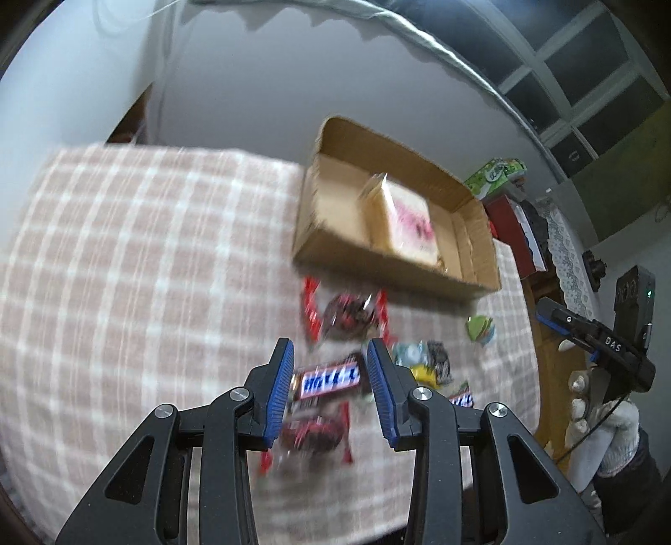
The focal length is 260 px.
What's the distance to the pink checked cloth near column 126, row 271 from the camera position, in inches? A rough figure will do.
7 in.

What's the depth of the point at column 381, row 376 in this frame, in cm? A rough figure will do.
9 cm.

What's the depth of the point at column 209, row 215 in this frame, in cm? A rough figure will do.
22 cm.

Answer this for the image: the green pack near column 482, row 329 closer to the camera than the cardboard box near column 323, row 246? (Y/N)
N.

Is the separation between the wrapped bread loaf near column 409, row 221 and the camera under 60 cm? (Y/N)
Y.

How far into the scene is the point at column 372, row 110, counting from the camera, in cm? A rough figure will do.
60 cm.

